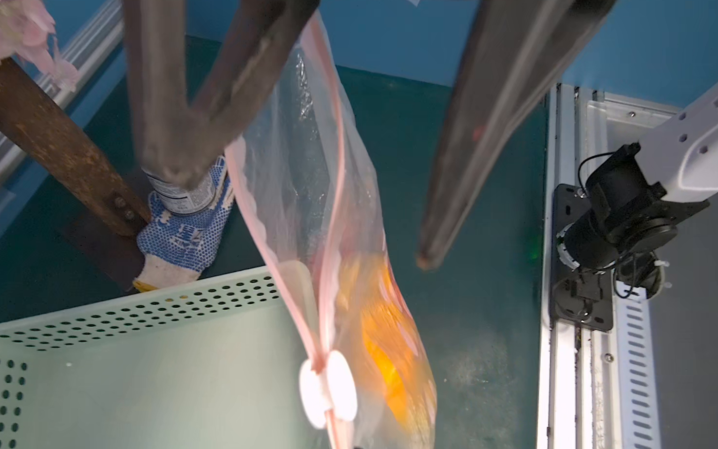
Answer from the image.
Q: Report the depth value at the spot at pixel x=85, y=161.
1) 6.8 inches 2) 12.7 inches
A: 2
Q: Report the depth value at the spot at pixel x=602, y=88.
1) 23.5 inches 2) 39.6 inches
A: 1
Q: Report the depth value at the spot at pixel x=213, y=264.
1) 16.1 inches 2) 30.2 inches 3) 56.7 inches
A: 1
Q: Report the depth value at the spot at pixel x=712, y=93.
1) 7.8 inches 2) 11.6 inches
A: 2
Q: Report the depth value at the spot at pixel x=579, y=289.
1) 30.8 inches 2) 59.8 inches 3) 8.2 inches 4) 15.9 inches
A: 4
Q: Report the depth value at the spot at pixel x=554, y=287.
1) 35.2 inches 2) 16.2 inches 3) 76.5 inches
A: 2
